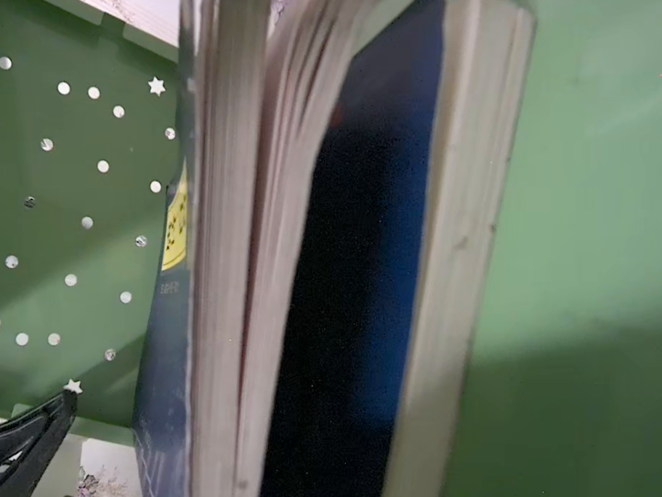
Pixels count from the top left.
**The surface at (249, 481) is it farther from camera than the surface at (150, 145)?**
Nope.

**The surface at (535, 437) is it farther from camera than the surface at (141, 140)?**
Nope.

**What distance is there between the surface at (249, 481) and the surface at (415, 212)? Round it.**
About 5 centimeters.

